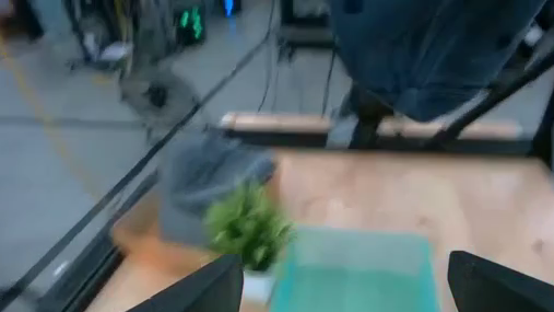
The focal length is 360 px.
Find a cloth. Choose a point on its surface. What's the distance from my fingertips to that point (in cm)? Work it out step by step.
Where the fingertips would meet: pixel (341, 262), depth ≈ 11.0 cm
Cloth: pixel (210, 164), depth ≈ 54.7 cm
Forward = object depth - fingertip depth = 54.7 - 11.0 = 43.7 cm
Right of the fingertips ≈ -16.2 cm
Down from the fingertips ≈ -7.4 cm
Straight-line distance = √(forward² + right² + down²) = √(43.7² + (-16.2)² + (-7.4)²) = 47.2 cm
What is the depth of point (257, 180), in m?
0.525
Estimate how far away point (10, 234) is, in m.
1.874
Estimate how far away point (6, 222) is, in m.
1.960
